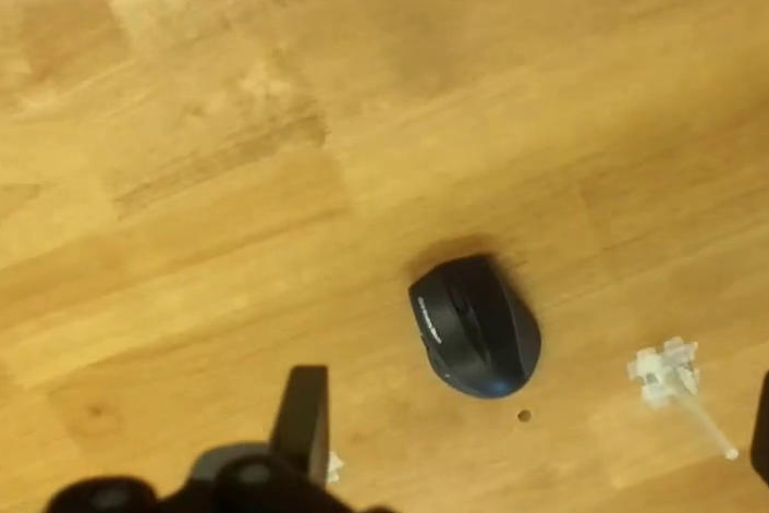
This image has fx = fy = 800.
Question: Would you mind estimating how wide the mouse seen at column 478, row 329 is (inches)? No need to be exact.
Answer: About 3 inches, judging by the image.

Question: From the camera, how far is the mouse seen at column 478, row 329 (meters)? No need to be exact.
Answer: It's 0.48 meters away.

